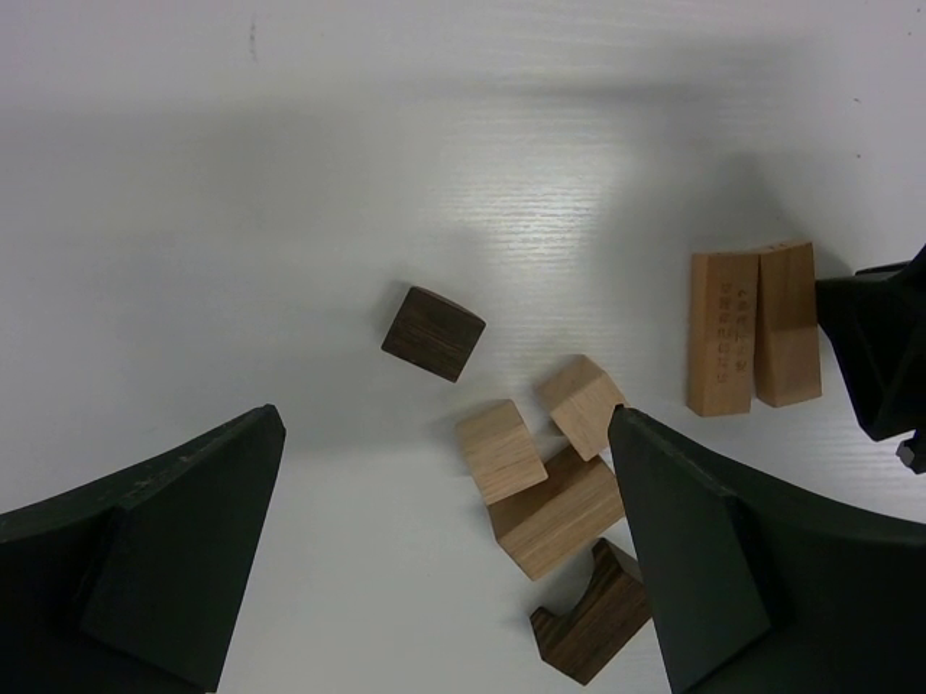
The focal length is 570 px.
Query: If a sheet were pulled sideways across the picture so it covered the dark brown cube at <436, 333> before the light tan wooden cube at <580, 396>, which side would it come from, right or left?
Result: left
Query: Looking from the camera, where would a wedge on the dark brown cube at <436, 333> stop it from drifting sideways into the light tan wooden cube at <580, 396>, right or left?
Result: right
Query: If the image were displayed upside down on a monitor, which of the bigger tan block at <547, 521> or the dark brown cube at <436, 333> would a viewer see further up the screen?
Result: the bigger tan block
